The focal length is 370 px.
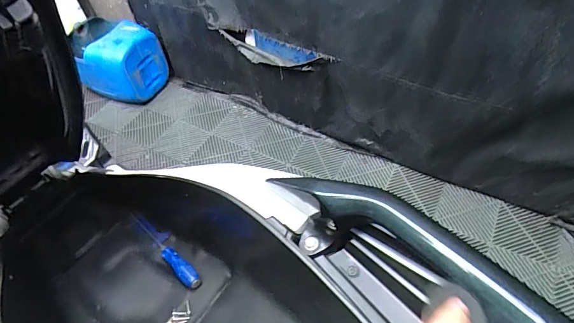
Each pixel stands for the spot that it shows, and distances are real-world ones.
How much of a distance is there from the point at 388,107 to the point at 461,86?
268 millimetres

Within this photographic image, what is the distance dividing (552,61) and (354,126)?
69.6 centimetres

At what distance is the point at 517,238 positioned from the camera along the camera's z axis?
51.25 inches

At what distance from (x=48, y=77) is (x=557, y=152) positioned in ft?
4.218

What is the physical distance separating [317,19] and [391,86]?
1.052ft

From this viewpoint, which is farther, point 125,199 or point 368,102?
point 368,102

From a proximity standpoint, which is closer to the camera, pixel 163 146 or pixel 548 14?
pixel 548 14

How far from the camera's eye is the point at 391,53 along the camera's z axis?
1.141 m

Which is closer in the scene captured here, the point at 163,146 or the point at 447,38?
the point at 447,38

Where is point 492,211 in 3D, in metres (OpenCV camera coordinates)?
(0.756, 0.184, 1.354)

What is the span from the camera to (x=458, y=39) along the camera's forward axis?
3.226 ft

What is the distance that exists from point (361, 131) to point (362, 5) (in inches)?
20.63

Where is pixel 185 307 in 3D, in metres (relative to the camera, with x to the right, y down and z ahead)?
(-0.188, 0.271, 0.683)

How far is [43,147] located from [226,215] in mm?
350

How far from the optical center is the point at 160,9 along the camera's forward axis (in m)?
1.617

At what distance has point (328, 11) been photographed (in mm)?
1130

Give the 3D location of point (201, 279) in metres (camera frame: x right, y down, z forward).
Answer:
(-0.166, 0.228, 0.713)

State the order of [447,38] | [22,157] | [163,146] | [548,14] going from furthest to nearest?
[163,146], [447,38], [548,14], [22,157]

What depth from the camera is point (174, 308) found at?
26.69 inches

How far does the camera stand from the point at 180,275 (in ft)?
2.290

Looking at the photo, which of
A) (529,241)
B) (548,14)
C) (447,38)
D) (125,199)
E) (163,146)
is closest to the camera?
(125,199)

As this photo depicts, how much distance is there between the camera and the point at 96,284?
70.0 centimetres

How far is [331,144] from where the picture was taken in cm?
157.9
